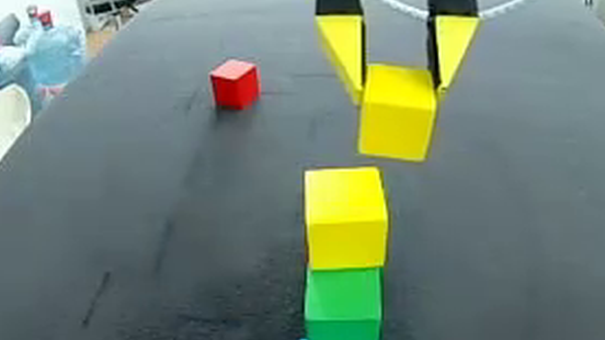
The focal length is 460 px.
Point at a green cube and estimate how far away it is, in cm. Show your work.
Pixel: (340, 299)
Endpoints: (305, 311), (380, 311)
Size in the image = 380 - 305 = 75 px
Real size ≈ 3.0 cm
Distance = focal length * real size / size in the image = 460 * 3.0 / 75 = 18.4 cm
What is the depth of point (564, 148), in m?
0.347
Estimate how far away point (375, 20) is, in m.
0.523
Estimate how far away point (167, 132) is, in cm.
37.2
